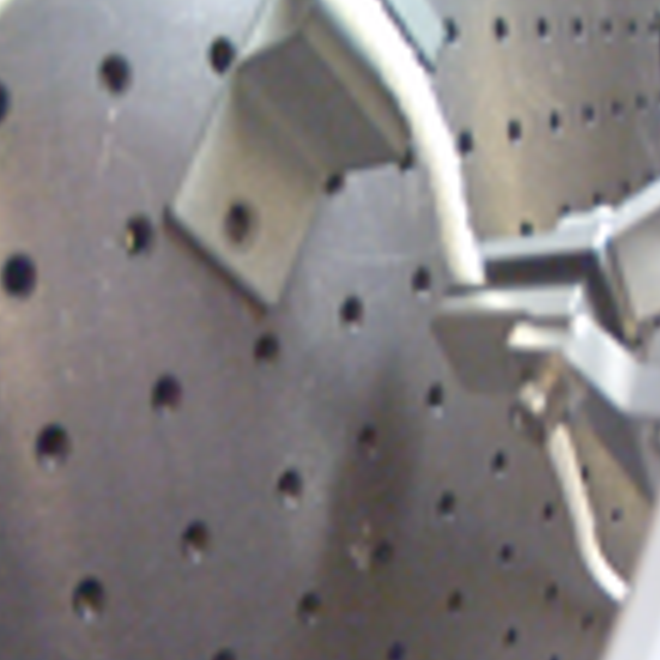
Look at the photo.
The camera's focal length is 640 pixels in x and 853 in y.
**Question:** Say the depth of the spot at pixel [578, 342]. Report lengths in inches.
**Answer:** 4.0 in.

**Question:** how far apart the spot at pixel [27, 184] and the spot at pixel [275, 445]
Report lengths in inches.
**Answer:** 2.7 in.

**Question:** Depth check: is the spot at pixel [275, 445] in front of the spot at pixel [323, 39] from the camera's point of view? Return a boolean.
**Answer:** False

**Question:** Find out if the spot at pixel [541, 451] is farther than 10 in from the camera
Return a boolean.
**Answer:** False

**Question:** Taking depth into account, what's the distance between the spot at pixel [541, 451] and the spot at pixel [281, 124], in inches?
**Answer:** 4.9 in.

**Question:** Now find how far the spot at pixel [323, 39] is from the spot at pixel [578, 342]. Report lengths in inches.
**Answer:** 2.4 in.

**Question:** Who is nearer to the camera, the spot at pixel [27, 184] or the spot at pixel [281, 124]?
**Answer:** The spot at pixel [27, 184].

